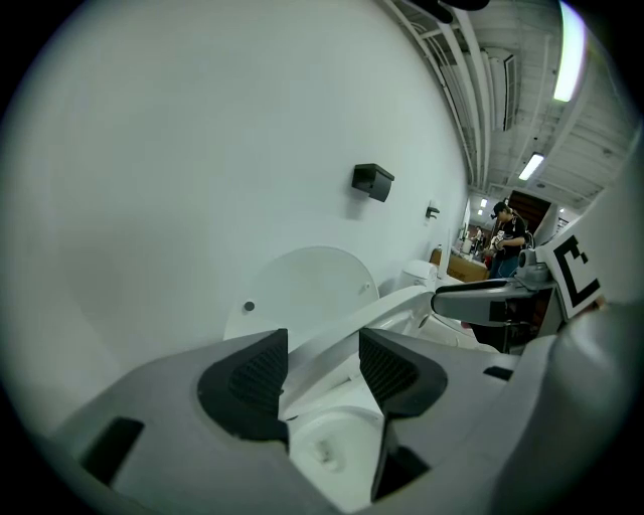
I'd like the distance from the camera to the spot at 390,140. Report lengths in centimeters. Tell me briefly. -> Maybe 65.9 cm.
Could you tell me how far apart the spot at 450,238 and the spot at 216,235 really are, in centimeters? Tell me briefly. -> About 195.0 cm, straight-line.
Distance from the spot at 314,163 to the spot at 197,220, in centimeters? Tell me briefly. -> That's roughly 40.3 cm.
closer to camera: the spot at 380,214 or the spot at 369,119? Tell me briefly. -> Going with the spot at 369,119.
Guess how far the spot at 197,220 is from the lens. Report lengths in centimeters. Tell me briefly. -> It's roughly 33.0 cm from the lens.
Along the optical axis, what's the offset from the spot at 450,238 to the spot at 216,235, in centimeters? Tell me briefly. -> Just about -97.9 cm.
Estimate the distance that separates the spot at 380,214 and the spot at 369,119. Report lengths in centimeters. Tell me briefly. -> Looks like 49.0 cm.
